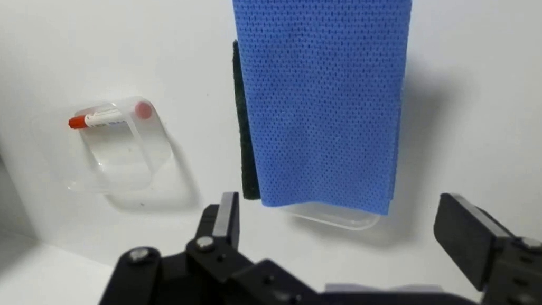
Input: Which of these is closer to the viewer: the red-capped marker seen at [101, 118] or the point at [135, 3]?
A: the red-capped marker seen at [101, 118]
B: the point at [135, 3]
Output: B
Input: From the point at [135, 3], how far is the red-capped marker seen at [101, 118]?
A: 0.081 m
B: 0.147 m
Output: B
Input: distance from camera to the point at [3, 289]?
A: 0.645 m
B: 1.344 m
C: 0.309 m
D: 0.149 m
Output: A
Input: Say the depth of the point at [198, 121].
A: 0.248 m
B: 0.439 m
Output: B
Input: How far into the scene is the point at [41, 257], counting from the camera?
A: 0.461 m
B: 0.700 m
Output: B
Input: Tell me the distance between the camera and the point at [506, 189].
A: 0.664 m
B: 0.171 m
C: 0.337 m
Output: C
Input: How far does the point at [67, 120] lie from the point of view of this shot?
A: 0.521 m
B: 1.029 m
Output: A
